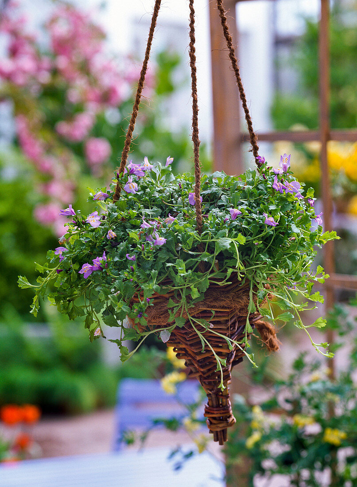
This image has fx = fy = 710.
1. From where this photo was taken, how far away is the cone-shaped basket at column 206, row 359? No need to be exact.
approx. 91 centimeters
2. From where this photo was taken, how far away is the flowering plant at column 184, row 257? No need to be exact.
approx. 88 centimeters
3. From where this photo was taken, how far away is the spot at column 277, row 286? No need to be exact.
approx. 90 centimeters
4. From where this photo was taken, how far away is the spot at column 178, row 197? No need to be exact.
approx. 93 centimeters
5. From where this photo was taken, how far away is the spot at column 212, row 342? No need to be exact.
approx. 90 centimeters
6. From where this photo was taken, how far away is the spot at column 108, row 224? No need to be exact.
approx. 90 centimeters
